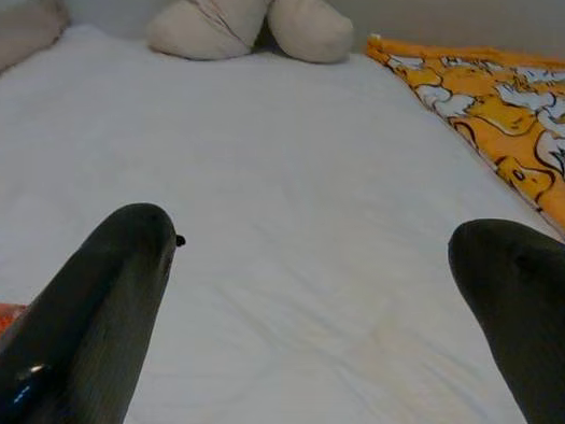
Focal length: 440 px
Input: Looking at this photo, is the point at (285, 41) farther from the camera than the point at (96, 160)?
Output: yep
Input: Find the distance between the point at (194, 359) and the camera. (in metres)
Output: 0.301 meters.
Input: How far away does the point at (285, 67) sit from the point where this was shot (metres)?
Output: It's 0.941 meters away.
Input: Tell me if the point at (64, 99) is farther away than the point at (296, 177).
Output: yep
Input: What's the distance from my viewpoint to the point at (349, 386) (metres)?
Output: 0.296 meters from the camera.
